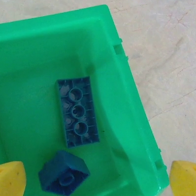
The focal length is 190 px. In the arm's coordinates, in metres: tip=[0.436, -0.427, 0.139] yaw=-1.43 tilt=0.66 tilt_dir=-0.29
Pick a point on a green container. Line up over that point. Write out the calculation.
Green container: pixel (130, 102)
Spot straight below the gripper: (66, 149)
Gap right in the picture ≈ 0.038 m
Gap up in the picture ≈ 0.039 m
Picture right, in the arm's axes = (cos(yaw), sin(yaw)) = (cos(-1.43), sin(-1.43)) = (0.140, -0.990)
Picture up, in the arm's axes = (-sin(yaw), cos(yaw)) = (0.990, 0.140)
Move = gap right × picture right + gap up × picture up = 0.038 × (0.140, -0.990) + 0.039 × (0.990, 0.140) = (0.044, -0.032) m
New position = tip + move = (0.436, -0.427) + (0.044, -0.032) = (0.480, -0.459) m
Distance to move = √(0.044² + (-0.032)²) = 0.054 m
Lined up to begin with (within 0.02 m)? 0.054 ≥ 0.02, so no
